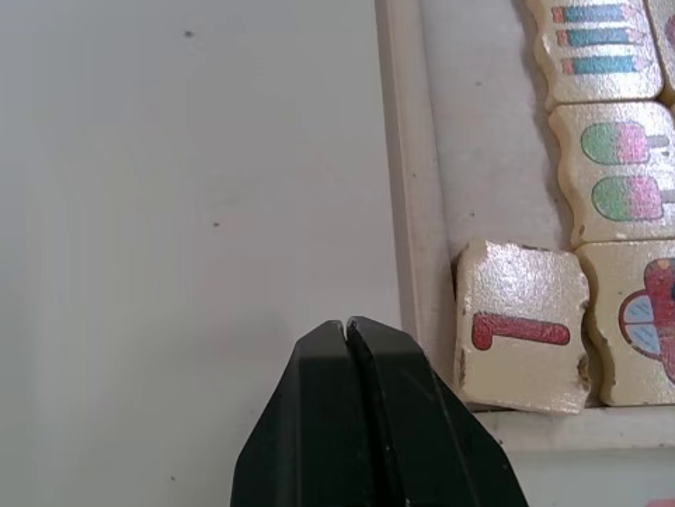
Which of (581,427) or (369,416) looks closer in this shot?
(369,416)

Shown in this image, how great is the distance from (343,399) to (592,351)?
0.074 meters

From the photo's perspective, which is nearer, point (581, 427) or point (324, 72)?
point (581, 427)

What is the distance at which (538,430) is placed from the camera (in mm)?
115

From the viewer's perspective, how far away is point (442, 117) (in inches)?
5.54

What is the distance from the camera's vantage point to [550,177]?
0.439ft

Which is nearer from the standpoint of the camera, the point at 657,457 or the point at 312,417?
the point at 312,417

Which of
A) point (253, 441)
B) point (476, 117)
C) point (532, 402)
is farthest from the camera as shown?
point (476, 117)

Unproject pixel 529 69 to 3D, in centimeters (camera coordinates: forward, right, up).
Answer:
(14.4, 4.8, 4.6)

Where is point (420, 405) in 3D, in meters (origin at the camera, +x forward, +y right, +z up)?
(0.071, 0.010, -0.019)

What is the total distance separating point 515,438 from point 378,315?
0.125 ft

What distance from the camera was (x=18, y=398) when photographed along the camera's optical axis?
116mm

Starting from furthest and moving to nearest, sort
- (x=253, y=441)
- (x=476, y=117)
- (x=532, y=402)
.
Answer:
(x=476, y=117)
(x=532, y=402)
(x=253, y=441)

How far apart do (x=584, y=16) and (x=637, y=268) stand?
0.222 ft

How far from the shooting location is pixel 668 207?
0.426ft

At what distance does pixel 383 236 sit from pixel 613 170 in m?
0.055

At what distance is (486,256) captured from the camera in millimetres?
125

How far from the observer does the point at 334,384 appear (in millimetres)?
75

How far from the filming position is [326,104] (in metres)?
0.143

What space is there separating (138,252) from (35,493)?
0.186 ft

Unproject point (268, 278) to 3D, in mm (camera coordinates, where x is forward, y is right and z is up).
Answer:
(127, -16, -6)

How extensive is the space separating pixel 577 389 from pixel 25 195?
0.134 metres

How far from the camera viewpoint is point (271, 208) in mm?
133
